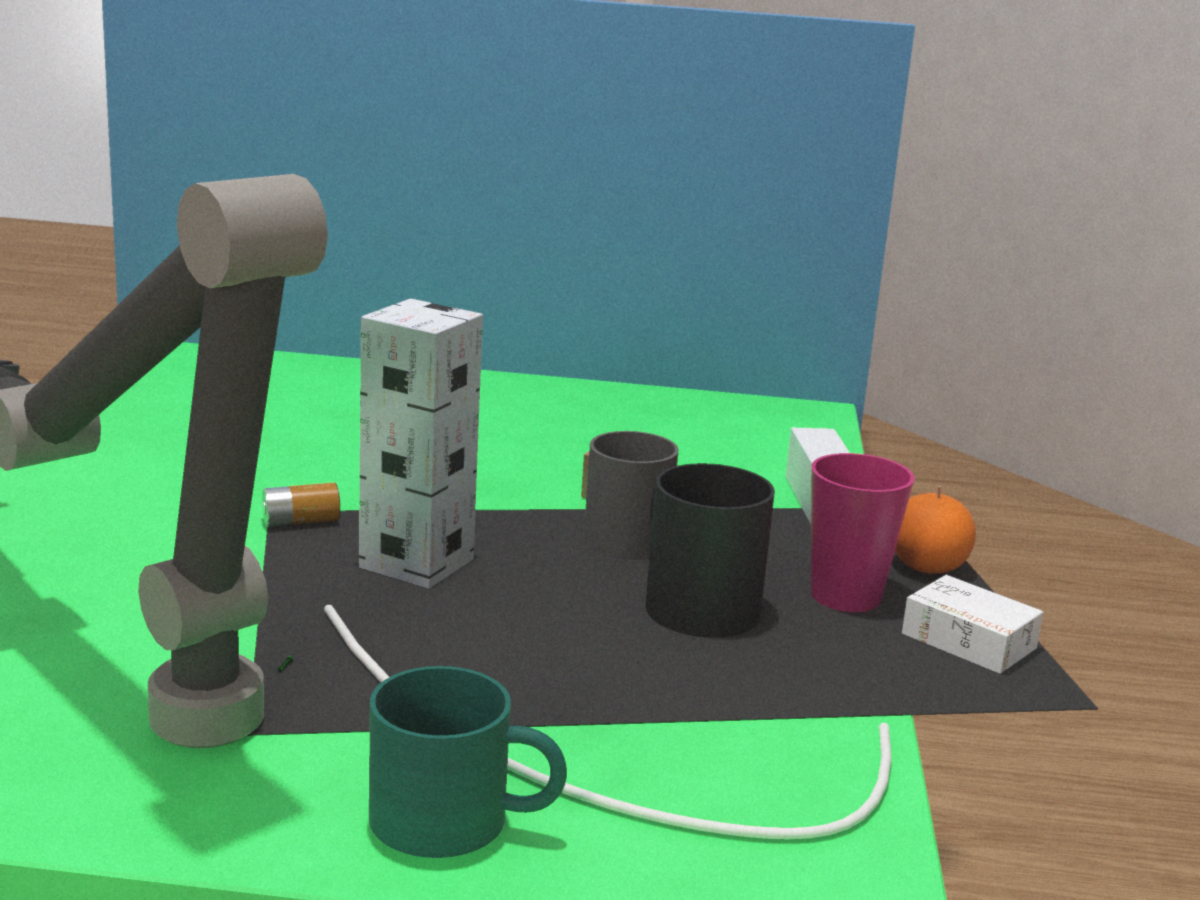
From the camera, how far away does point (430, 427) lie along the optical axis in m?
1.138

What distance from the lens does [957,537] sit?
48.81 inches

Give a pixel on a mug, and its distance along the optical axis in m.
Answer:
(624,491), 1.239 m

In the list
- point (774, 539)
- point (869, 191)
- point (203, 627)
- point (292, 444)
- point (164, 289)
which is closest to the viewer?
point (164, 289)

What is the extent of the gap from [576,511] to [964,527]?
33.8 cm

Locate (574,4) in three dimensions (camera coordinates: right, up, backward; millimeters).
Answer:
(-26, 460, -1562)

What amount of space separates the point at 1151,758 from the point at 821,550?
5.767ft

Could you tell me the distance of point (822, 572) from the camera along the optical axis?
1194 millimetres

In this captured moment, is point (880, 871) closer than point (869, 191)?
Yes

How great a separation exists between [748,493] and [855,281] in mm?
529

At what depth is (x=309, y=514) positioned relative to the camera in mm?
1271

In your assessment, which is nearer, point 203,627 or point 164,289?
point 164,289

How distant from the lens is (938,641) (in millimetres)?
1146

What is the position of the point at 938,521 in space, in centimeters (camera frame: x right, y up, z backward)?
(27.8, -5.9, -123.9)

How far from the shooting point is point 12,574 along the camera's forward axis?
3.827 ft

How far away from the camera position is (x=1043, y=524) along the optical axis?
11.991ft

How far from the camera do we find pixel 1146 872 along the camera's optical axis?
7.749 ft

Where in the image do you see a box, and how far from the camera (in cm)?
(972, 623), 112.2 cm

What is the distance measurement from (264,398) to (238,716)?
0.219 m
